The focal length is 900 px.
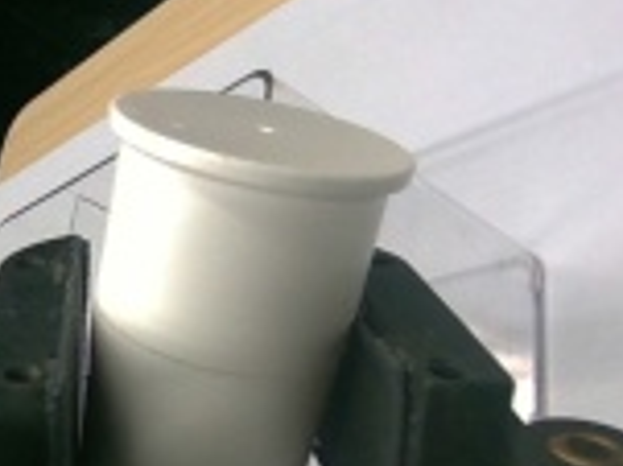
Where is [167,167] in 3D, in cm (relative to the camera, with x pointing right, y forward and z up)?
(-1.3, 7.7, 0.6)

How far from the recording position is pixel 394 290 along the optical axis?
0.095 meters

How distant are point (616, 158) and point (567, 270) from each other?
0.032 meters

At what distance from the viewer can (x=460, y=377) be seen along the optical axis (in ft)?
0.254

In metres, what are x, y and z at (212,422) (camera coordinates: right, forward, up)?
(-0.009, 0.082, -0.018)

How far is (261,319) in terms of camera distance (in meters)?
0.081

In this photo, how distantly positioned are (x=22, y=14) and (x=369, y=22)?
121.6cm

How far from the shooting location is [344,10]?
0.372 metres

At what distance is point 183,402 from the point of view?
3.22 inches

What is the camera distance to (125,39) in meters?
0.570

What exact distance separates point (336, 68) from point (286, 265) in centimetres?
28.8

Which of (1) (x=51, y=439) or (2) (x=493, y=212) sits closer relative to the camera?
(1) (x=51, y=439)

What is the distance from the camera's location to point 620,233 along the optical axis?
244 millimetres

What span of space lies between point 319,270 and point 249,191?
1.0 cm

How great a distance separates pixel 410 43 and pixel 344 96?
0.031 m

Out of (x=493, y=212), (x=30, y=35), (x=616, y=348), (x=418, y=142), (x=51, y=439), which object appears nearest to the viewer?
(x=51, y=439)

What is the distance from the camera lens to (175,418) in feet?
0.270

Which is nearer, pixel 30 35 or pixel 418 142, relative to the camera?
pixel 418 142

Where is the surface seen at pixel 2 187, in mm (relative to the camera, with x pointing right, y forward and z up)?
(-205, 571, 31)

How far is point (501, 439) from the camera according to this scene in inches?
3.08

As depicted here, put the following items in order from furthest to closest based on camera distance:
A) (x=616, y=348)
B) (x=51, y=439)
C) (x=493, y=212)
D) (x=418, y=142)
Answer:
(x=418, y=142) > (x=493, y=212) > (x=616, y=348) > (x=51, y=439)

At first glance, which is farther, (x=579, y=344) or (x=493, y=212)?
(x=493, y=212)
